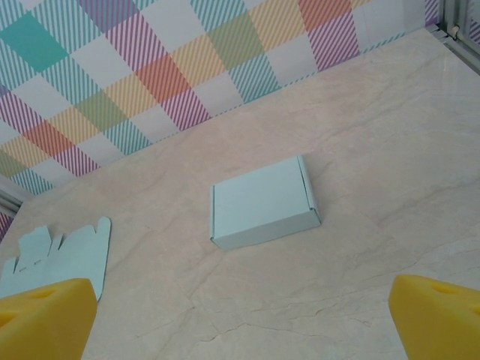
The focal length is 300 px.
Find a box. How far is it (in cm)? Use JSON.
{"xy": [262, 202], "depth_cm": 41.9}
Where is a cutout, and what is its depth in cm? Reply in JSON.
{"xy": [64, 259], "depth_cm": 61.5}
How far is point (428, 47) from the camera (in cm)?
51.0
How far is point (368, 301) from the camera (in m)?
0.324
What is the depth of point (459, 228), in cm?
32.7
